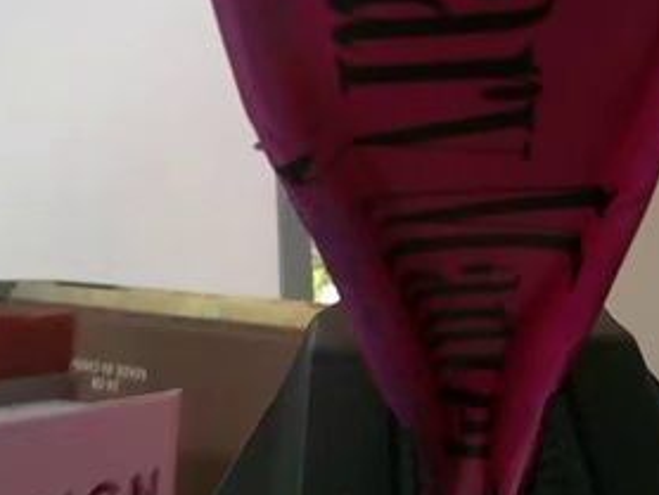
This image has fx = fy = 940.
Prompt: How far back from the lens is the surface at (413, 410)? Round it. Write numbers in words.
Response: Seven centimetres.

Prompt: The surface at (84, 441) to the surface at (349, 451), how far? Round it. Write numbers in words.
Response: Fourteen centimetres.

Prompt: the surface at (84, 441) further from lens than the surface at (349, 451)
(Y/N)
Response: Y.

